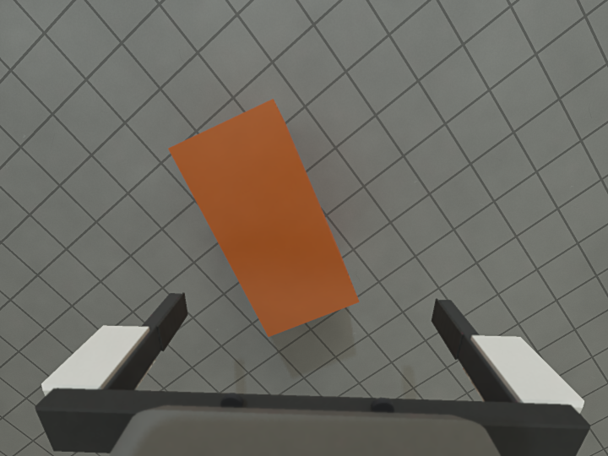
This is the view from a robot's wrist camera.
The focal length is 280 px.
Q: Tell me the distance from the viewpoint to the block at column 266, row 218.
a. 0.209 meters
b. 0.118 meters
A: b
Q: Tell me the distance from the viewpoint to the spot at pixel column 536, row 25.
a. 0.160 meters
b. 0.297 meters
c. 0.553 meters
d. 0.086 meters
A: a
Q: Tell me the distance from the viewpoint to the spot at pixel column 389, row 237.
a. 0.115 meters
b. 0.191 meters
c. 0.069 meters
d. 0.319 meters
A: b
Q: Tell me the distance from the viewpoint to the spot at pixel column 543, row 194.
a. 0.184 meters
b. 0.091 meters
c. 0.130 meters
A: a
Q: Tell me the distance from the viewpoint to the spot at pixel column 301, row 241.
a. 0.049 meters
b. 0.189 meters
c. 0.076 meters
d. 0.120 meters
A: d
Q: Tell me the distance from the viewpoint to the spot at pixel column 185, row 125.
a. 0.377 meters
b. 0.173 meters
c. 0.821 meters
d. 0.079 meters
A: b
